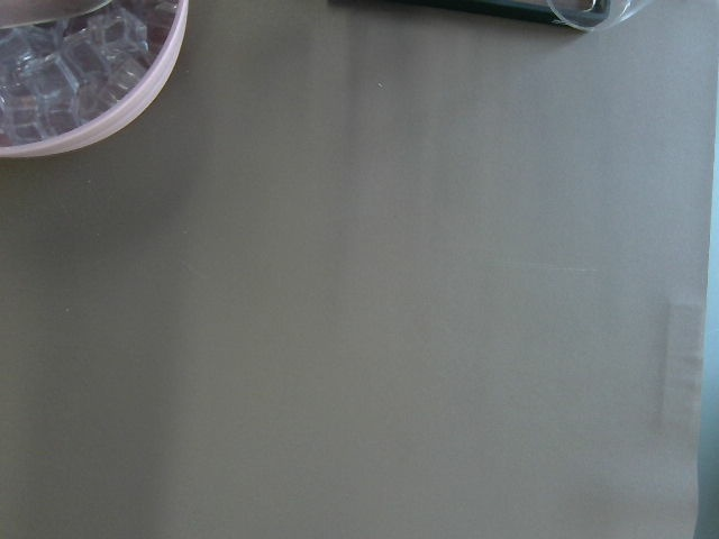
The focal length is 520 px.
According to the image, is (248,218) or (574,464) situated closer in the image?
(248,218)

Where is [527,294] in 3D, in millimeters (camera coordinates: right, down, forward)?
(125, 20, 389)

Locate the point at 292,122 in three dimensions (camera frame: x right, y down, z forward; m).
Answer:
(-0.048, -0.103, 0.367)

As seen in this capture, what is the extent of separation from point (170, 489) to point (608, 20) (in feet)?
1.545

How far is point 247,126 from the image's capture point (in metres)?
0.363

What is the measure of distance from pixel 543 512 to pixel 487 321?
14.9cm

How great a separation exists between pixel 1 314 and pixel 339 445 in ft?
0.791

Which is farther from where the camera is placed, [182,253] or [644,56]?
[644,56]

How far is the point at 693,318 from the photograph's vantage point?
0.407 metres

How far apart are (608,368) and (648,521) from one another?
0.123m

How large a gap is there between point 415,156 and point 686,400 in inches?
11.24

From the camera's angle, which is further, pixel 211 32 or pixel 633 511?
pixel 633 511

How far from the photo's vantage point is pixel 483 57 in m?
0.388

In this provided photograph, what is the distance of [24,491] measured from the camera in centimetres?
33.8

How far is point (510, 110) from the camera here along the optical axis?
0.390 metres

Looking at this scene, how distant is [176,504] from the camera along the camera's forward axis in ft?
1.152

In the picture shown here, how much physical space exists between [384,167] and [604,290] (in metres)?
0.193

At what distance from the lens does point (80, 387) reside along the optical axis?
0.344 metres

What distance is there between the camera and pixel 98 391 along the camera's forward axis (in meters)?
0.346

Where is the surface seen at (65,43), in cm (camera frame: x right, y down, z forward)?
(-16.8, -12.8, 29.4)

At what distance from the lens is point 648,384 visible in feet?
1.316

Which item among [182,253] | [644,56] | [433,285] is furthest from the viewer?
[644,56]

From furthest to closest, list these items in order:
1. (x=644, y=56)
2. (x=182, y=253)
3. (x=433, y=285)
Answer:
(x=644, y=56) > (x=433, y=285) > (x=182, y=253)
